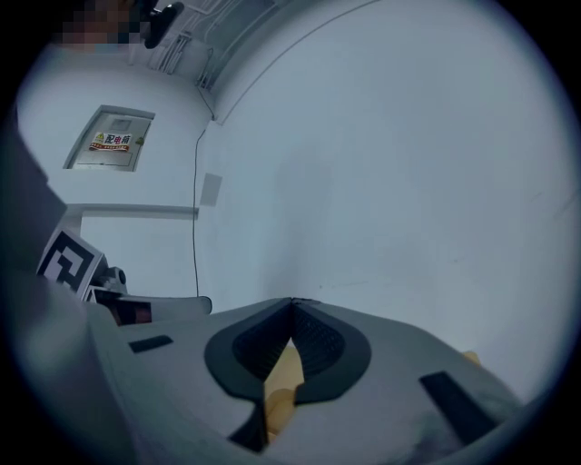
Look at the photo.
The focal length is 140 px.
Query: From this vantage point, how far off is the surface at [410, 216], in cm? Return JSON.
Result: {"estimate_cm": 22.3}
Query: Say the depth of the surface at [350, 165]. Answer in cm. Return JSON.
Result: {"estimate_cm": 29.8}
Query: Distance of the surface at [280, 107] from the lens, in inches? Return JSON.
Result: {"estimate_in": 17.2}
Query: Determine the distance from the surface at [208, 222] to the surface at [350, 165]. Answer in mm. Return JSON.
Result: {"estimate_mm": 792}
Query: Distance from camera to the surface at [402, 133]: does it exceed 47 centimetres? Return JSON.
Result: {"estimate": false}
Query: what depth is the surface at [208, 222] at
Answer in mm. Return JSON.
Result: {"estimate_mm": 749}
